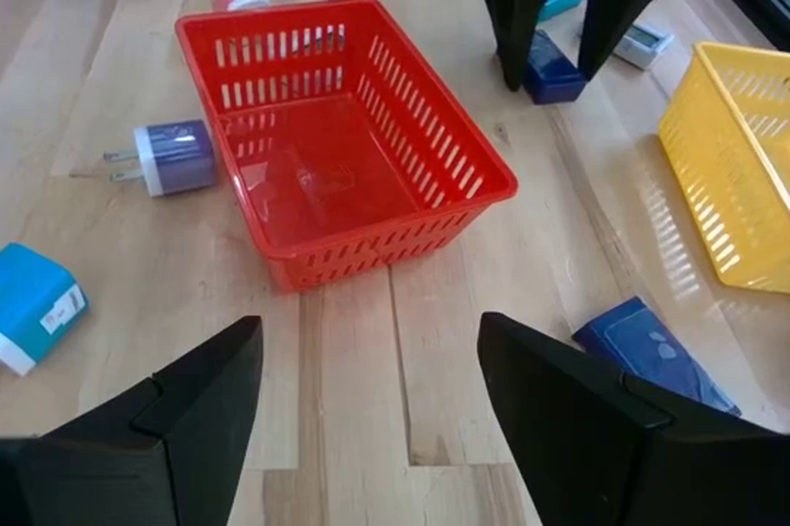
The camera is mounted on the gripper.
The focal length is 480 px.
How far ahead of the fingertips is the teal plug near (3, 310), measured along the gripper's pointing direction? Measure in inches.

2.3 inches.

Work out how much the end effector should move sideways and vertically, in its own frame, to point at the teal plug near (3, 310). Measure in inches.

Left by 5.2 inches, down by 0.9 inches.

